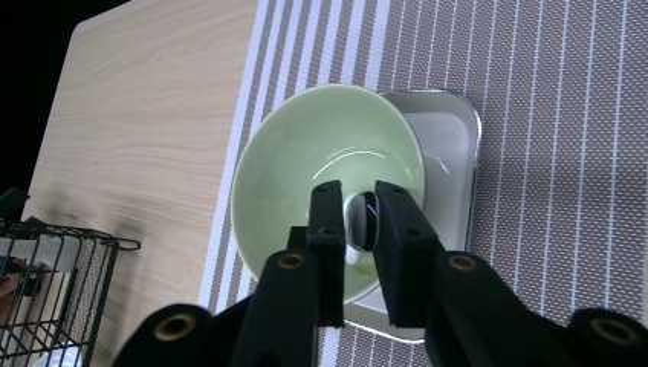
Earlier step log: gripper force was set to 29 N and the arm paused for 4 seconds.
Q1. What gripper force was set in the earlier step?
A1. 29 N

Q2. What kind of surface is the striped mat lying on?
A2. A light wood-look tabletop

Q3. Which one's further back, point (136, 150) or point (442, 182)?
A3. point (136, 150)

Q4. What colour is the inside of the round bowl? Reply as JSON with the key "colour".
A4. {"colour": "light green"}

Q5. Is the gap between the camera and the spot seen at (306, 153) smaller than 0.1 m? Return a boolean.
A5. false

Q6. If you stretched a string from the spot seen at (306, 153) straight to point (271, 23), how long would it be? [m]
A6. 0.178

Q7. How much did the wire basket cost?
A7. Can't tell from the photo

